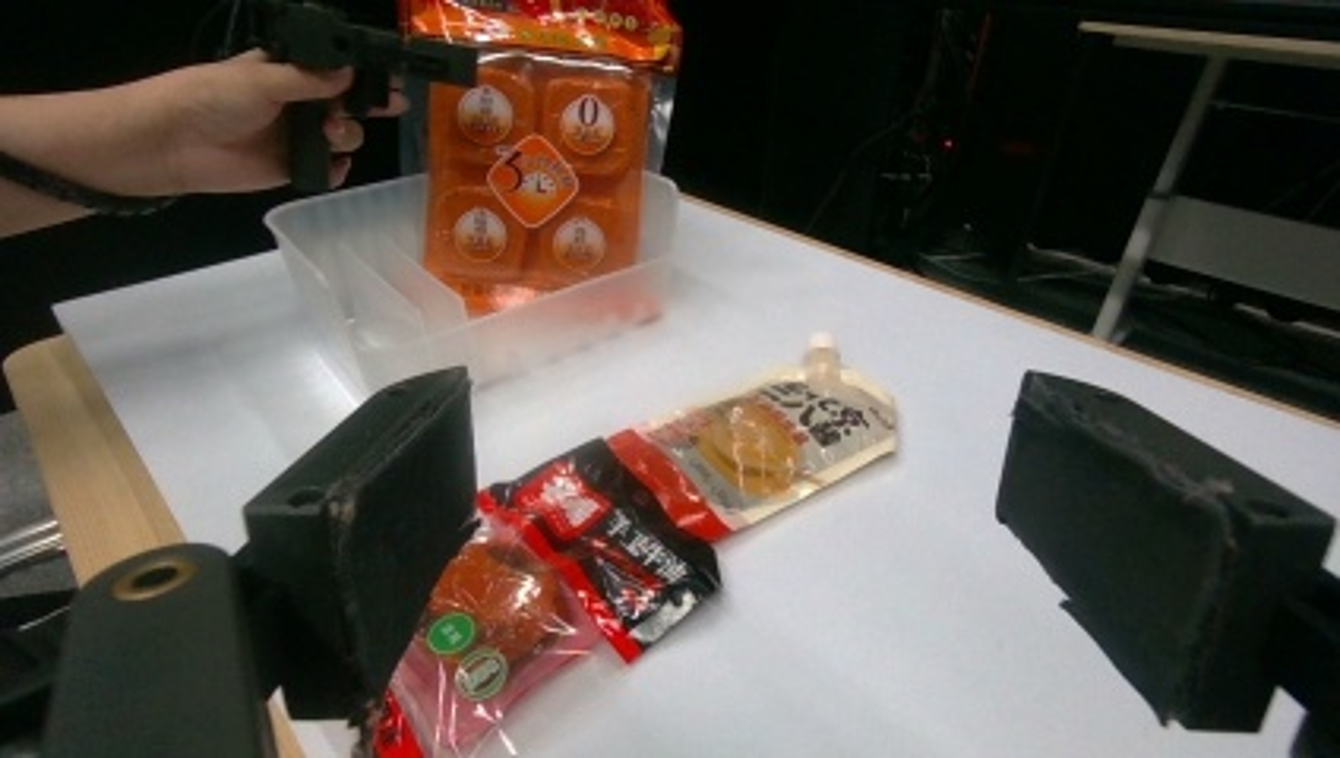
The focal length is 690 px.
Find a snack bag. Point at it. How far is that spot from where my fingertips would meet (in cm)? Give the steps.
Where the fingertips would meet: pixel (722, 417), depth ~ 11.2 cm
Snack bag: pixel (545, 137), depth ~ 46.1 cm
Ahead = object depth - fingertip depth = 46.1 - 11.2 = 34.9 cm
Right of the fingertips ~ -9.1 cm
Down from the fingertips ~ -16.8 cm
Total distance = sqrt(ahead**2 + right**2 + down**2) = sqrt(34.9**2 + (-9.1)**2 + (-16.8)**2) = 39.8 cm
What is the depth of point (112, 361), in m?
0.44
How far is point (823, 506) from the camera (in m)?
0.34
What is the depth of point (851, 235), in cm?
171.7
